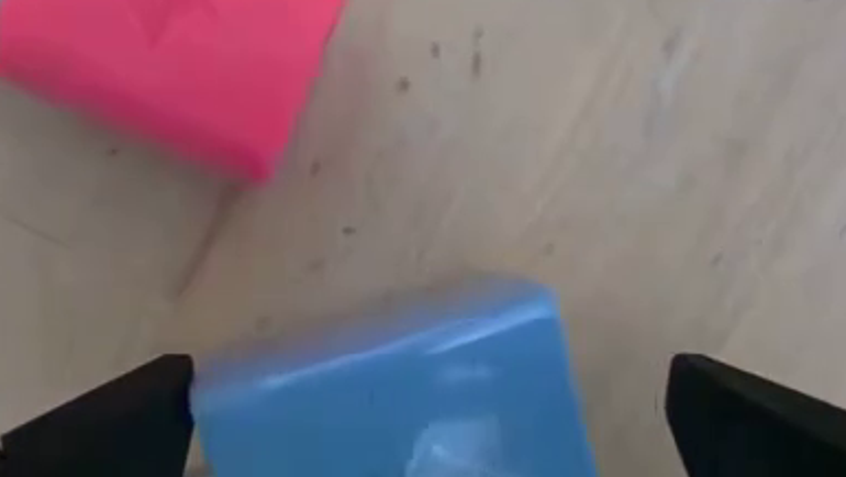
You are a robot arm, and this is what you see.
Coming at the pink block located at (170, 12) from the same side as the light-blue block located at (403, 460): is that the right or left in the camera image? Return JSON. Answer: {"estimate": "right"}
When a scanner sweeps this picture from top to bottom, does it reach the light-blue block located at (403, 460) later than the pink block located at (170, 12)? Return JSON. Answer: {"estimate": "yes"}
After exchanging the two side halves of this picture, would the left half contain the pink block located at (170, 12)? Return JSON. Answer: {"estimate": "no"}
